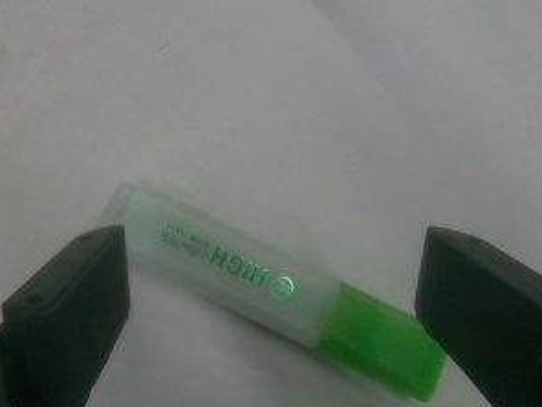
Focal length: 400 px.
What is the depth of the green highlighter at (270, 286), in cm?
13.4
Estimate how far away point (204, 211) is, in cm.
14.6
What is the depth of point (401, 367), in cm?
12.3
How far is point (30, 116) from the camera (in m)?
0.153
